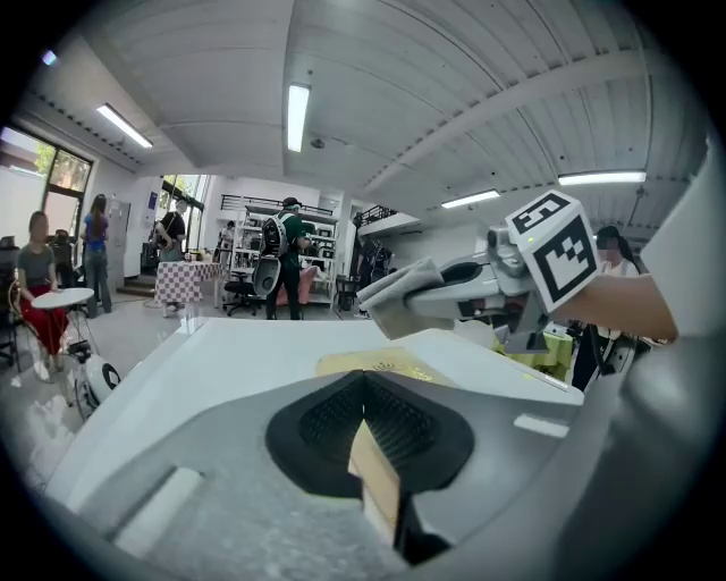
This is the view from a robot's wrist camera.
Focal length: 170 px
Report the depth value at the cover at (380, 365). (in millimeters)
About 244 mm.

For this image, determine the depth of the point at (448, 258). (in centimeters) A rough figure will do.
About 527 cm.

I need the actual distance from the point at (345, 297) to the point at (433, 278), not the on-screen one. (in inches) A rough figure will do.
About 145 in.

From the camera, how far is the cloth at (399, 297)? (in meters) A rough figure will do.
About 0.20 m.

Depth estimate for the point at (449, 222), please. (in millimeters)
About 5101 mm.

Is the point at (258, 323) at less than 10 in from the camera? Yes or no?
No.

